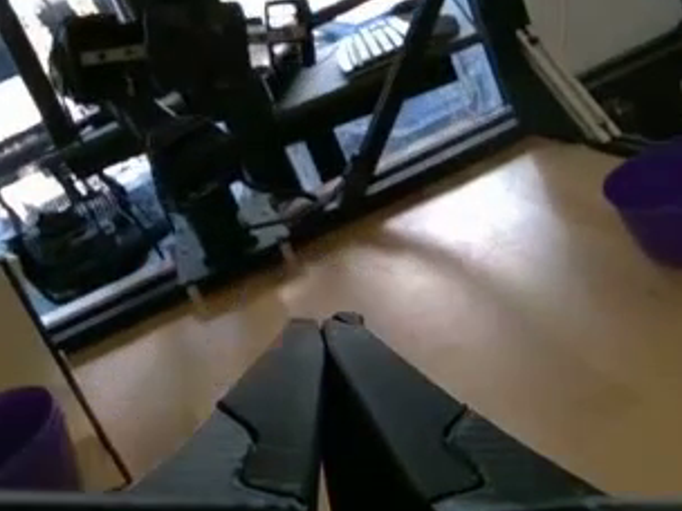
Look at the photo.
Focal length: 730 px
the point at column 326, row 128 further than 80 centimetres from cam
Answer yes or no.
yes
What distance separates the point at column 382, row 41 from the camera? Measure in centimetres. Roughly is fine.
123 centimetres, roughly.
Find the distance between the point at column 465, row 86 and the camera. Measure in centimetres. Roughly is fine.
It's 103 centimetres away.
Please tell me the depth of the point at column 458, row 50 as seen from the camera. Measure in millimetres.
Approximately 1021 millimetres.
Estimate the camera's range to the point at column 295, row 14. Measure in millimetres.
It's about 587 millimetres away.
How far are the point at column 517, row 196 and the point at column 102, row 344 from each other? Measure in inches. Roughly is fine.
Roughly 18 inches in a straight line.
